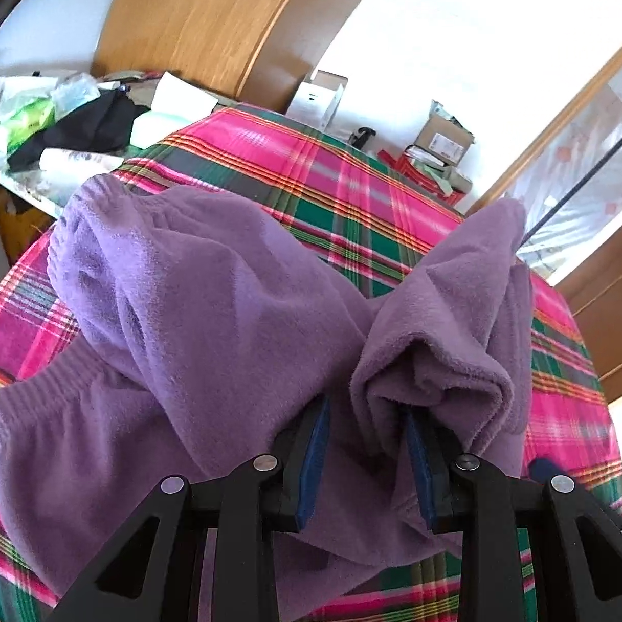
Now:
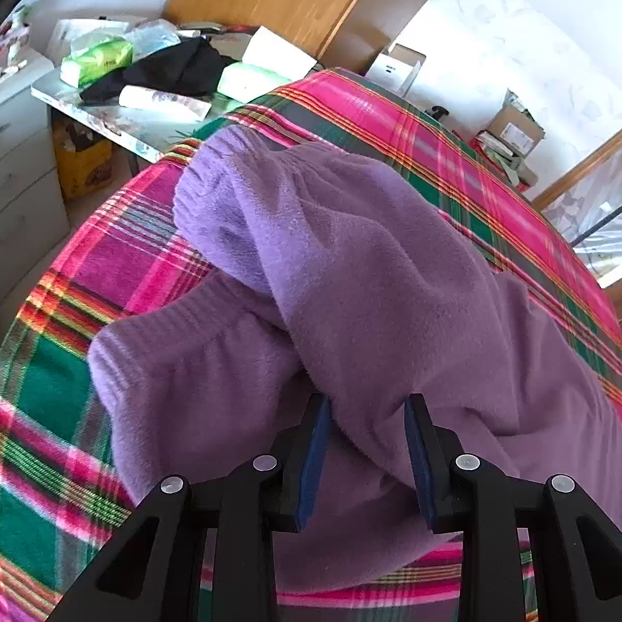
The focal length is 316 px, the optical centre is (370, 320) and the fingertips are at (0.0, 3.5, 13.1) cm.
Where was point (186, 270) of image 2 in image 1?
[62, 338]
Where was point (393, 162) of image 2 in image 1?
[280, 192]
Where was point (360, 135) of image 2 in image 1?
[245, 170]
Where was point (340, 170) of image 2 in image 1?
[201, 205]
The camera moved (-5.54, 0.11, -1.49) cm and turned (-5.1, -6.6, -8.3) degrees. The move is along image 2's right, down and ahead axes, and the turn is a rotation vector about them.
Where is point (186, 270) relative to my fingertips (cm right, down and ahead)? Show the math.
Same point in image 1: (62, 338)
Lens distortion: too large to triangulate
Estimated depth ~ 13.6 cm
Right of the camera ~ -9.1 cm
Down from the camera ~ -2.5 cm
Offset = (right, down, depth) - fingertips = (-9.1, -2.5, 13.6) - (0.0, 3.5, 13.1) = (-9.1, -6.0, 0.5) cm
Between the fingers? no
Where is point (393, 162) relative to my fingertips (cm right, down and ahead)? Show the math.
Same point in image 1: (280, 192)
Lens distortion: too large to triangulate
Estimated depth ~ 27.6 cm
Right of the camera ~ 2.2 cm
Down from the camera ~ -15.2 cm
Offset = (right, down, depth) - fingertips = (2.2, -15.2, 27.6) - (0.0, 3.5, 13.1) = (2.2, -18.7, 14.5) cm
Between the fingers? no
